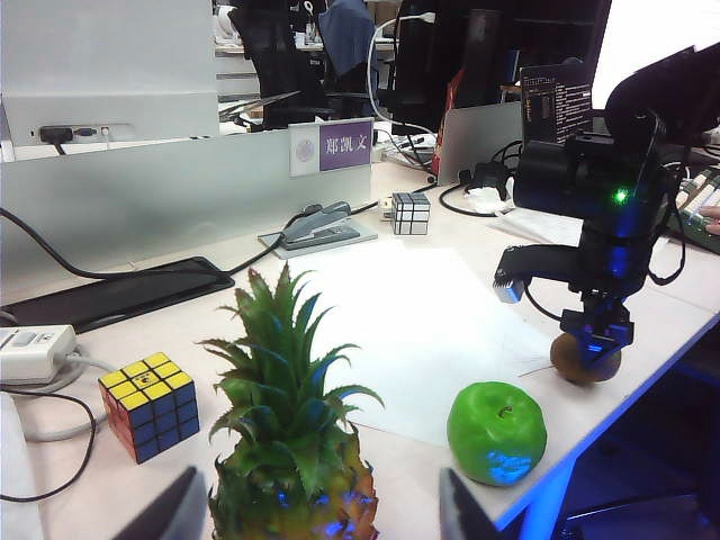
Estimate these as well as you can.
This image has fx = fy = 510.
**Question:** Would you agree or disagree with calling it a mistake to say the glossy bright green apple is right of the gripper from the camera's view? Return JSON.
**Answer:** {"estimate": "disagree"}

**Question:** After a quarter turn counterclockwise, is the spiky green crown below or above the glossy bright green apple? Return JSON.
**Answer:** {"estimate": "below"}

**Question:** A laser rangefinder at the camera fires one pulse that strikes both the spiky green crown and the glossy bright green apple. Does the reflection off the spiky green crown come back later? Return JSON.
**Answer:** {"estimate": "no"}

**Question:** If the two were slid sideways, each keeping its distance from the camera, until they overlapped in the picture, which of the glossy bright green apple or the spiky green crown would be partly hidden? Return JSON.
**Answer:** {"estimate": "the glossy bright green apple"}

